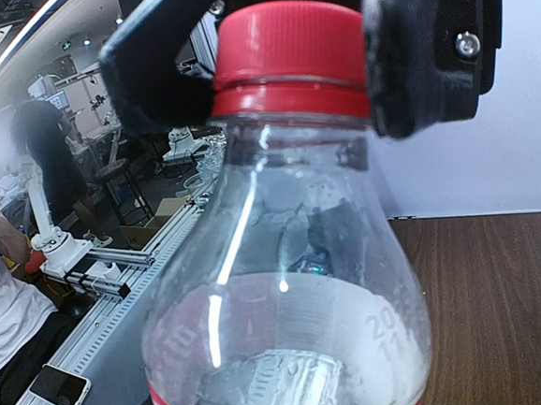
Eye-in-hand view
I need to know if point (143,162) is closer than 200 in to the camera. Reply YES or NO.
YES.

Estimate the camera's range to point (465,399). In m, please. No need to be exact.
Around 0.28 m.

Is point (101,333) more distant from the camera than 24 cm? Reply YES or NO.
YES.

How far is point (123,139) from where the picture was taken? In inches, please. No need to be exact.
Around 128 in.

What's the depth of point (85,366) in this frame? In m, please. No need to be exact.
Around 0.49 m.

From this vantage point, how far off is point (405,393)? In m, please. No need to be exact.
Around 0.05 m.

